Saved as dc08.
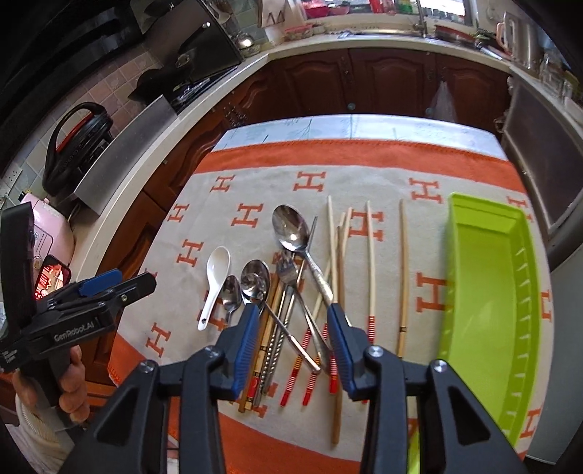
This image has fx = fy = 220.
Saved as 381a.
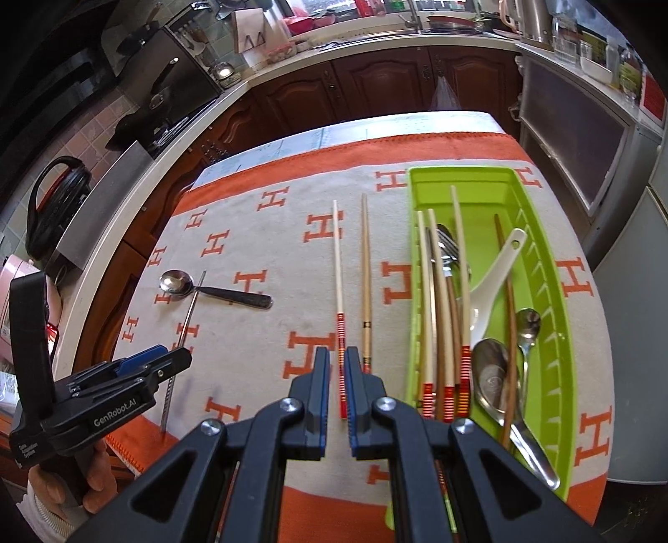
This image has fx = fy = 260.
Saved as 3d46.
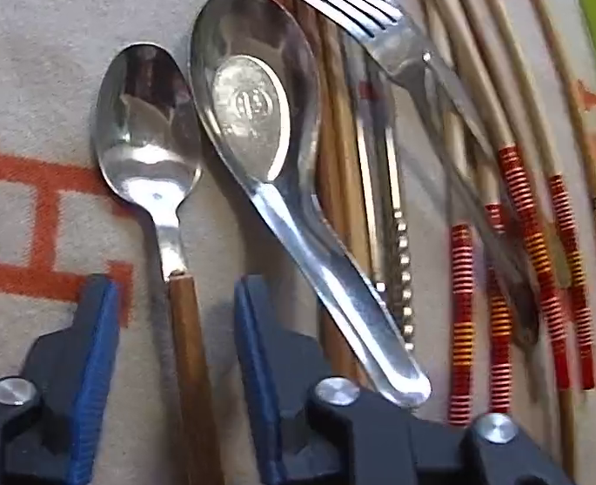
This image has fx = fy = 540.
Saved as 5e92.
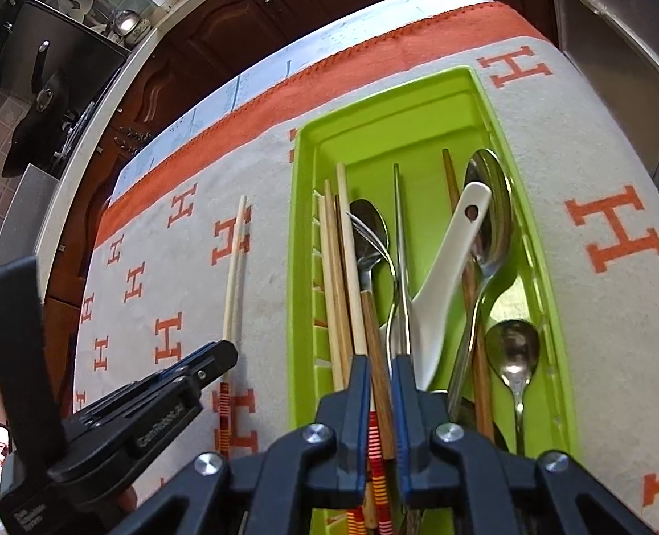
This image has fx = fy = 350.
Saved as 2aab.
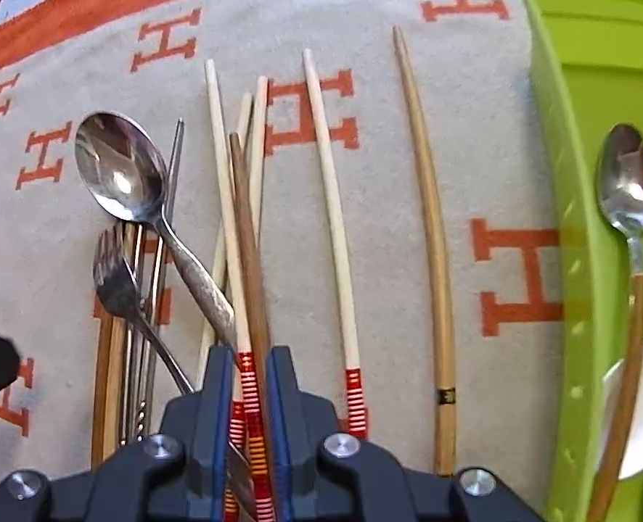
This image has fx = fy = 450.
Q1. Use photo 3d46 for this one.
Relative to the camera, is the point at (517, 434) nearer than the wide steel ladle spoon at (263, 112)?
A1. Yep

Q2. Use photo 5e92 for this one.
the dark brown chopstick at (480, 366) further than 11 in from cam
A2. Nope

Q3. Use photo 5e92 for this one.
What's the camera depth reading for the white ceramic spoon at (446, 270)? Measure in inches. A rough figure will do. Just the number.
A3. 6

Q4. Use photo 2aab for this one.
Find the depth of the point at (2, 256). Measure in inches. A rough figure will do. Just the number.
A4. 9

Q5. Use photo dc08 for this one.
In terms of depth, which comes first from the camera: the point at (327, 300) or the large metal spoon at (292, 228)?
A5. point at (327, 300)

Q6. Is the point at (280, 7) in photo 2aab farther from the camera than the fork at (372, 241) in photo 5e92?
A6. Yep

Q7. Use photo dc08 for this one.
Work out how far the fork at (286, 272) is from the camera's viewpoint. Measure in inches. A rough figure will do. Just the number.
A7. 10

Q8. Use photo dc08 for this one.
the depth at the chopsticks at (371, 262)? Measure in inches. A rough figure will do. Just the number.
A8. 9

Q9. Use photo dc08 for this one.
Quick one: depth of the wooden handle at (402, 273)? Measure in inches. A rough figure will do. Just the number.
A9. 9

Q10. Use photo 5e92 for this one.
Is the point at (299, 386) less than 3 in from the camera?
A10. Nope

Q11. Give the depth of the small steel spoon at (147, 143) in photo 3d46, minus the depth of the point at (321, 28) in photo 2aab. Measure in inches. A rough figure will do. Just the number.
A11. -3

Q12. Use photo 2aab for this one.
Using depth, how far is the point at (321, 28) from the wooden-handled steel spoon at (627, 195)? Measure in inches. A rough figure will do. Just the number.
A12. 7

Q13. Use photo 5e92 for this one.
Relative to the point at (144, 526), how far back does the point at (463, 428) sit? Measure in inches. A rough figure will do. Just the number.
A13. 1

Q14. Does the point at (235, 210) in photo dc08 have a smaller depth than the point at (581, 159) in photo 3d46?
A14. Nope

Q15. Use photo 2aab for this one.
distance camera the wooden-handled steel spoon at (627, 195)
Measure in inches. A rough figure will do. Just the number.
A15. 5

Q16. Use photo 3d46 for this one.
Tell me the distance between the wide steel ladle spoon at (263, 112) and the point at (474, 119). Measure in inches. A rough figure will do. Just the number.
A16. 3

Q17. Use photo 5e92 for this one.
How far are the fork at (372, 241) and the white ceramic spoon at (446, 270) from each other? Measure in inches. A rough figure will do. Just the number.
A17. 2

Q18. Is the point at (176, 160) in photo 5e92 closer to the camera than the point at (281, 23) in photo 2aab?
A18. Nope

